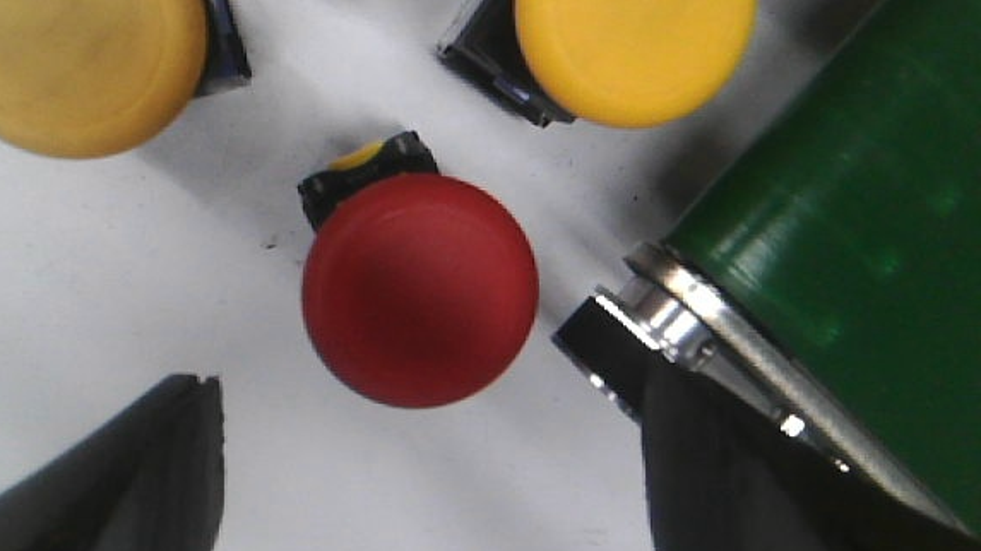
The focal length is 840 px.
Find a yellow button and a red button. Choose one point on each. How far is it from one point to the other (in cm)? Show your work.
Yellow button: at (65, 7), depth ≈ 11.9 cm
Red button: at (420, 272), depth ≈ 13.2 cm
Offset across the image ≈ 6.2 cm
Depth offset = 13.2 - 11.9 = 1.3 cm
Total distance = sqrt(offset across the image^2 + depth offset^2) = sqrt(6.2^2 + 1.3^2) = 6.3 cm
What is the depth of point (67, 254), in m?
0.198
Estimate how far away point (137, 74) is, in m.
0.121
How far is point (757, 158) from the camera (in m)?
0.151
